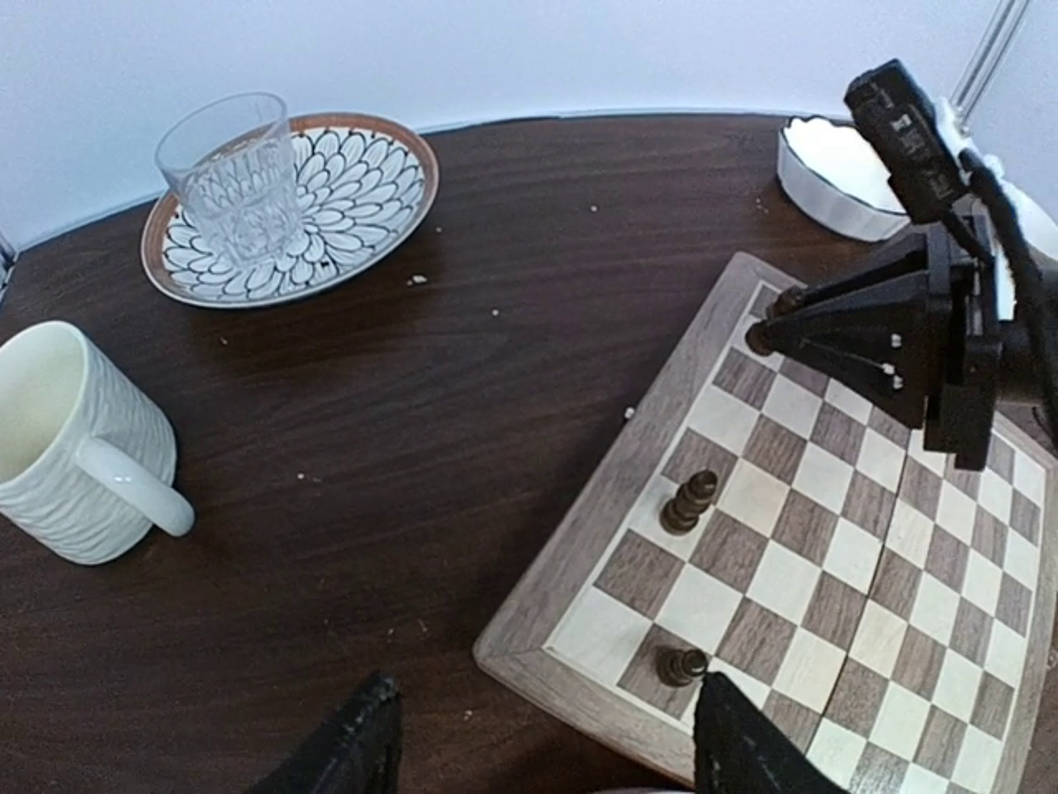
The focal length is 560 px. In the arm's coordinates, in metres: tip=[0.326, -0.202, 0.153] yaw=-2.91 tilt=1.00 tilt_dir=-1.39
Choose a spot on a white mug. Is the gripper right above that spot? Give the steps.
White mug: at (75, 437)
Where the gripper would land: (524, 720)
Error right in the image ≈ -0.194 m
Error up in the image ≈ 0.080 m
Image right, in the arm's axes = (cos(yaw), sin(yaw)) = (cos(-2.91), sin(-2.91)) = (-0.973, -0.230)
Image up, in the arm's axes = (-sin(yaw), cos(yaw)) = (0.230, -0.973)
Move = error right * image right + error up * image up = -0.194 * (-0.973, -0.230) + 0.080 * (0.230, -0.973) = (0.207, -0.033) m
Target = tip + move = (0.326, -0.202) + (0.207, -0.033) = (0.533, -0.235) m
Distance to move = sqrt(0.207^2 + (-0.033)^2) = 0.210 m
Lined up (within 0.02 m)? 0.210 >= 0.02, so no
